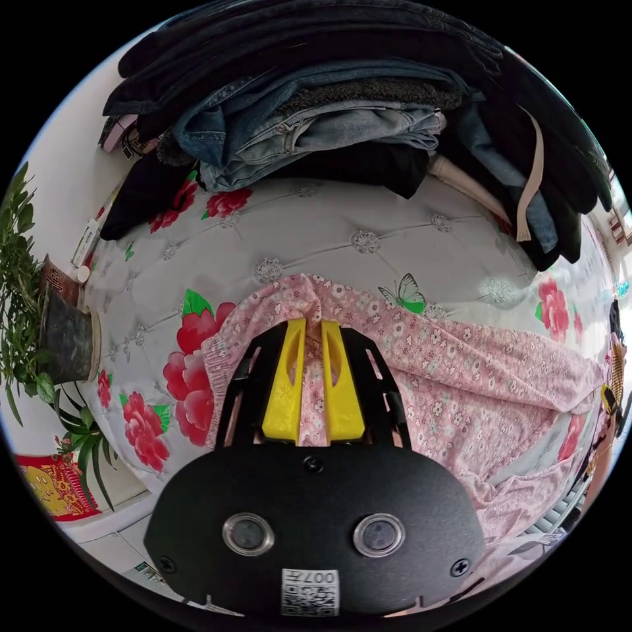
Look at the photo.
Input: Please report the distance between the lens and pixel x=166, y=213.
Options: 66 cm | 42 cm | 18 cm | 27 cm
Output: 27 cm
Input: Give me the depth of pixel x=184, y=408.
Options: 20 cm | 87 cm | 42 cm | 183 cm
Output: 20 cm
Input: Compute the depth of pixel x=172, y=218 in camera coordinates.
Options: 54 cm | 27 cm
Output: 27 cm
